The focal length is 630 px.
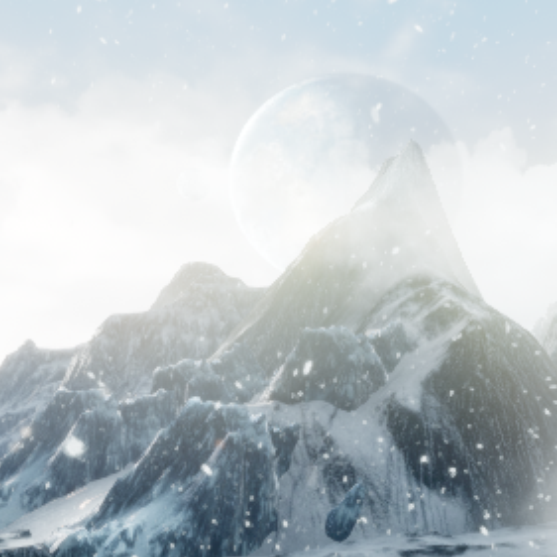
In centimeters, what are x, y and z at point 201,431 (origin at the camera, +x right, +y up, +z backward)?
(-300, -664, -2944)

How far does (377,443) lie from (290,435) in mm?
4098

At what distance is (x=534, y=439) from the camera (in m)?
28.6

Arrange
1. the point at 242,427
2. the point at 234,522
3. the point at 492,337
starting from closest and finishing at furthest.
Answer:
the point at 234,522
the point at 242,427
the point at 492,337

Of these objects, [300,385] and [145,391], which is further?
[145,391]

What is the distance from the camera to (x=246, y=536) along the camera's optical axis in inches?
996

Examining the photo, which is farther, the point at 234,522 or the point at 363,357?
the point at 363,357

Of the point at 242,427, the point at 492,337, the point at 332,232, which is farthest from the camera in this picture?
the point at 332,232

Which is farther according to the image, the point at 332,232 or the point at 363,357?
the point at 332,232

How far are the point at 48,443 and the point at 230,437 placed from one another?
16.1m

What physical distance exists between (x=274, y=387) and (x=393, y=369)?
675 centimetres

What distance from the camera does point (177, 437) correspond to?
29.3 m

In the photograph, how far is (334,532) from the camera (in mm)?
25308

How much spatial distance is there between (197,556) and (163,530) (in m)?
1.61

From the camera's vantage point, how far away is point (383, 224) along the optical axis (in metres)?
56.7

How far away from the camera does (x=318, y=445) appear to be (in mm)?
30162

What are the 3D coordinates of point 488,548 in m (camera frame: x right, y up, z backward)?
(7.26, -9.18, -21.35)

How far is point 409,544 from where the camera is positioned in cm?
2231

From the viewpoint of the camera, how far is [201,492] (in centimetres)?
2589

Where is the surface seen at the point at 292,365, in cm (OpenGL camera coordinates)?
(109, -474, -3515)

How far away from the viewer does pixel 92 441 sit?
126 feet

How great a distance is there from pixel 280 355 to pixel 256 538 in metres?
24.4

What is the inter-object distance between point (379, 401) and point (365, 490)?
6315 mm
